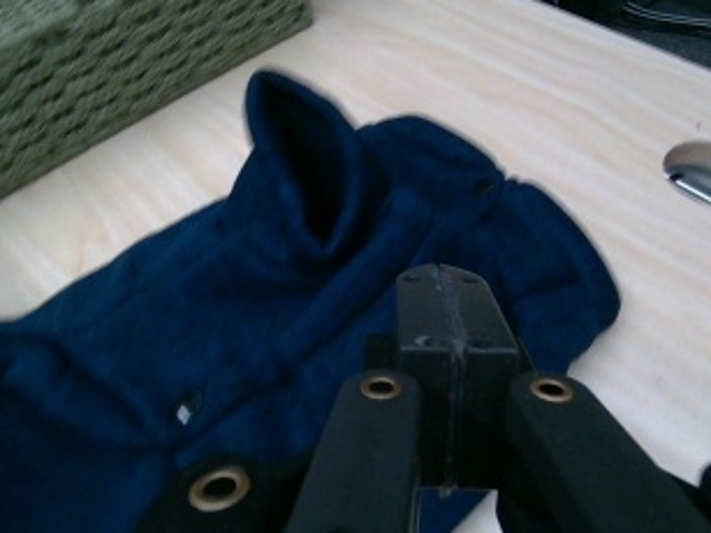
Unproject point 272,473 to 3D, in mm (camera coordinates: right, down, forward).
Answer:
(-10, 25, 61)

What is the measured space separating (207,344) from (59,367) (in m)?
0.067

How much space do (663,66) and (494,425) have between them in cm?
34.0

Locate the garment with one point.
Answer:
(242, 316)

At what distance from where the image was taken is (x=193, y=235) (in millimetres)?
270

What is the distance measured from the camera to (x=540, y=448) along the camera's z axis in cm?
6.1

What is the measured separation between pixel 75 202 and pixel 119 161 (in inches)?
1.48

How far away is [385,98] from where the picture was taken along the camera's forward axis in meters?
0.331

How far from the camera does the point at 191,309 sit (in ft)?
0.846

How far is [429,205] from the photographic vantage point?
0.889ft

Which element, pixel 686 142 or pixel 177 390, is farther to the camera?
pixel 686 142

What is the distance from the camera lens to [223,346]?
0.244 m

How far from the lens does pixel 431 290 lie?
0.114m

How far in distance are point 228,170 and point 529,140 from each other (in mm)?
181

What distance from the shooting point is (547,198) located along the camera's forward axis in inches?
10.38

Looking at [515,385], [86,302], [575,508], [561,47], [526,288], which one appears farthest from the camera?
[561,47]

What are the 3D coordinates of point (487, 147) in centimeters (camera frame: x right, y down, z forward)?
(7.8, -7.1, 29.4)
